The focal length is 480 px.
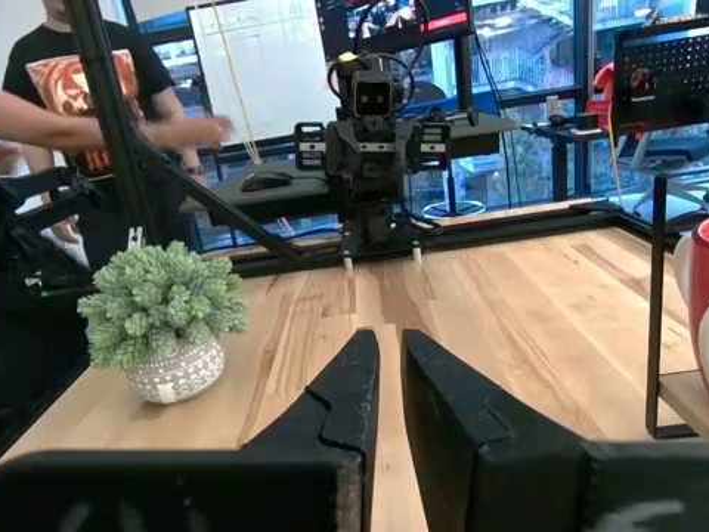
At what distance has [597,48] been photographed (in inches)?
131.41

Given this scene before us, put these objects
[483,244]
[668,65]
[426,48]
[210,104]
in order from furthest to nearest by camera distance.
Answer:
[210,104]
[668,65]
[426,48]
[483,244]

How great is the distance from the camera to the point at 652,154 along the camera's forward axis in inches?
128.11

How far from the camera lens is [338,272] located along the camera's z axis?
72.9cm

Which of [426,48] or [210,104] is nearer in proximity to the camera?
[426,48]

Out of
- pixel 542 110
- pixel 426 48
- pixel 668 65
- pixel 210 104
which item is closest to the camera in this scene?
pixel 426 48

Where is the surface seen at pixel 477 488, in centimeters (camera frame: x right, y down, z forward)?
(1.6, 2.9, 6.1)

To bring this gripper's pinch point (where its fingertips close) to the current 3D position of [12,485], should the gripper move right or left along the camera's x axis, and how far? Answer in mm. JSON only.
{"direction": "left", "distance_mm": 34}

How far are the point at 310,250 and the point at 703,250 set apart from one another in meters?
0.606

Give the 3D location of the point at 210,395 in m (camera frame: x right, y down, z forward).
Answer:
(-0.139, 0.125, 0.458)

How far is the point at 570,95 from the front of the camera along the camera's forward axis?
3478 mm

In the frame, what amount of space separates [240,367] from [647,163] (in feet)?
11.773

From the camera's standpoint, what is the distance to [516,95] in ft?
11.571

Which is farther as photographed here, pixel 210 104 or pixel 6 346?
pixel 210 104

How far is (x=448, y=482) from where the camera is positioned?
2.84 inches

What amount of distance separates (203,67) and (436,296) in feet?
10.330

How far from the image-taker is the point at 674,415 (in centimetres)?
34.5

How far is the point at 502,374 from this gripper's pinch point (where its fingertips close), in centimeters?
34.6

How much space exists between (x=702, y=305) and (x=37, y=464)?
312 millimetres

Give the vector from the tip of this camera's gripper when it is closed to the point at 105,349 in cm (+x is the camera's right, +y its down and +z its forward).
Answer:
(-21.9, 5.2, 29.0)

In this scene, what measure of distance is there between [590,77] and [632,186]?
834 mm

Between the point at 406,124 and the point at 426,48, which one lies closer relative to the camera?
the point at 406,124

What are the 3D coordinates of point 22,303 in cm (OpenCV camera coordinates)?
(-56.5, 6.4, 79.8)

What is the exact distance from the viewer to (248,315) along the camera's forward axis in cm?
62.7

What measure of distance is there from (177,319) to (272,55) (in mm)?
3031

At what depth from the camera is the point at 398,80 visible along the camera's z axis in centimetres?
55.9

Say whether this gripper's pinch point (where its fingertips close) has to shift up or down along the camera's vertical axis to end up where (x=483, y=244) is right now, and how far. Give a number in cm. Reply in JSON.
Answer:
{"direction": "up", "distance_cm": 5.2}
